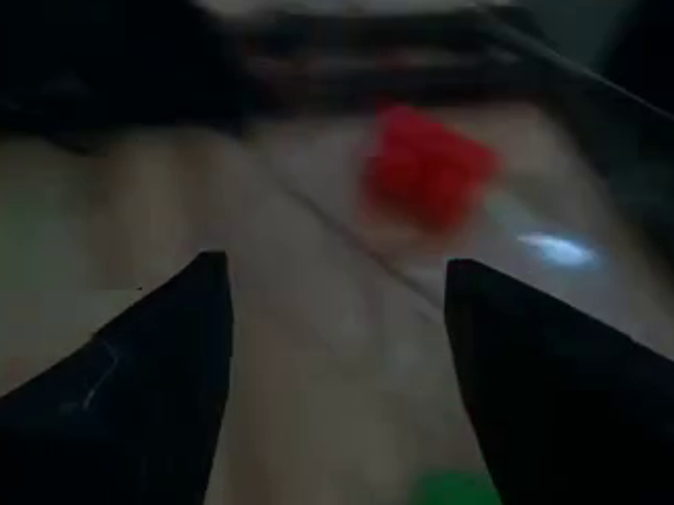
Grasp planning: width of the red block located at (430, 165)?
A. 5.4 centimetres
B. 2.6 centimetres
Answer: A
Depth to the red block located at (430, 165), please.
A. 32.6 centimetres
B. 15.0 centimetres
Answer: A
